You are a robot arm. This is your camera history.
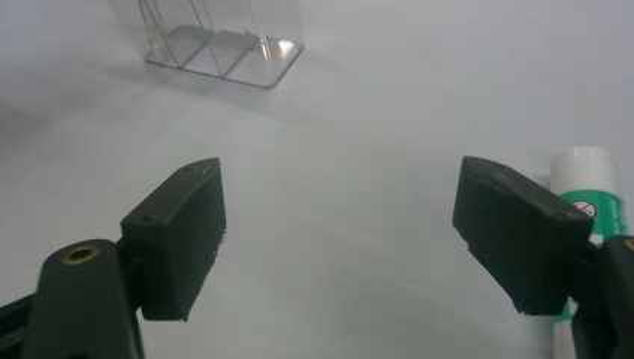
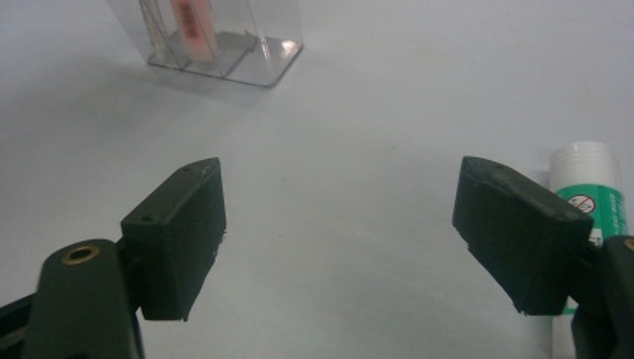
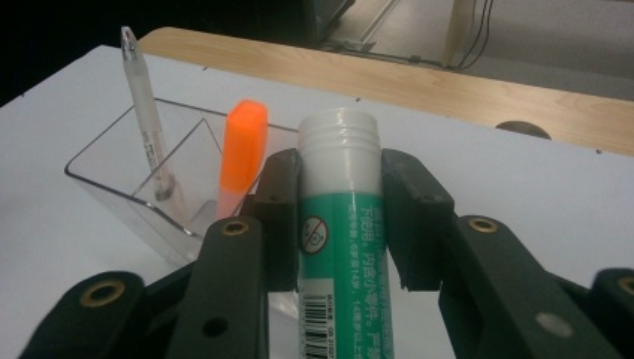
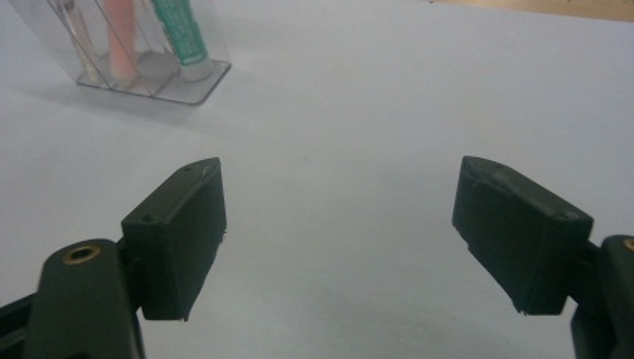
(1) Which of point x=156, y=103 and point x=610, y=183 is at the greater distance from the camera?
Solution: Point x=156, y=103
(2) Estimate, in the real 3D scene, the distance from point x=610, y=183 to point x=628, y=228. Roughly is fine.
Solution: 1 inch
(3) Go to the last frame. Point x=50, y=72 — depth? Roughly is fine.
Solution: 11 inches
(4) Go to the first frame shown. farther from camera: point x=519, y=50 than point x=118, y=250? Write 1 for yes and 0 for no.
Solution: 1
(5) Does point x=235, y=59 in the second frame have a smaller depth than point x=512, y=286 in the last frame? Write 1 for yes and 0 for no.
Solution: 0
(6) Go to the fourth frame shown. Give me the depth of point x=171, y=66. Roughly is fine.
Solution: 9 inches
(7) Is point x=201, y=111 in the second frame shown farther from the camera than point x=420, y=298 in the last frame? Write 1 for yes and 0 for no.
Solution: 1
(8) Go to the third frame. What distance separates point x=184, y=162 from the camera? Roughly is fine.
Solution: 7 inches
